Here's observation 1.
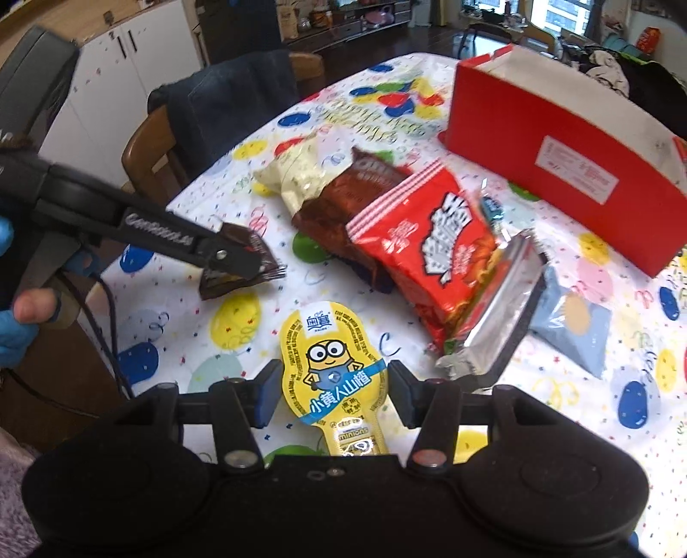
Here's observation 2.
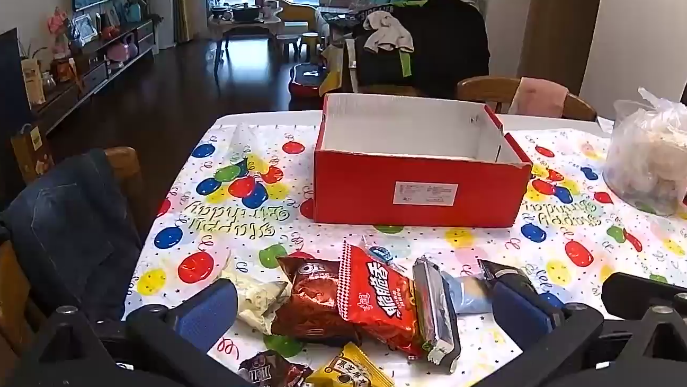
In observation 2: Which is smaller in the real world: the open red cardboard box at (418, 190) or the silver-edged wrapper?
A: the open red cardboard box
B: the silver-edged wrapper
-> B: the silver-edged wrapper
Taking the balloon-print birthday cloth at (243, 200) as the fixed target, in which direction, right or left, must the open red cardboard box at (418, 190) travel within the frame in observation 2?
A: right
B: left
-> B: left
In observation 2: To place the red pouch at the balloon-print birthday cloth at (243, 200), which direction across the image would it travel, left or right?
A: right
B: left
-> B: left
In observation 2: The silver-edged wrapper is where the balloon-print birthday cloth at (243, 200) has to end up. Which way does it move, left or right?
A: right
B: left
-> A: right
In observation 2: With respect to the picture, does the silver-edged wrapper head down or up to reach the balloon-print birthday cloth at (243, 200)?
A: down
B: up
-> B: up
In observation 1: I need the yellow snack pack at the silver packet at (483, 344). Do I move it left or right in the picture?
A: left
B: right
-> B: right
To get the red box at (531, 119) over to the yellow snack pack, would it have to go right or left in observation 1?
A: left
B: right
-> A: left
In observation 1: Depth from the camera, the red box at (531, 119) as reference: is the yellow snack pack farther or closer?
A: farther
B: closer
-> B: closer
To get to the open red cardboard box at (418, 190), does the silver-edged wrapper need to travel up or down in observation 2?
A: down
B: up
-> B: up
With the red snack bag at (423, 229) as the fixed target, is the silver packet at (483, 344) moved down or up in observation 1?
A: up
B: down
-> A: up
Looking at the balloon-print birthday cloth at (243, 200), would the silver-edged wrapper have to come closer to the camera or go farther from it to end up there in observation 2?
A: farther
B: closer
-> A: farther
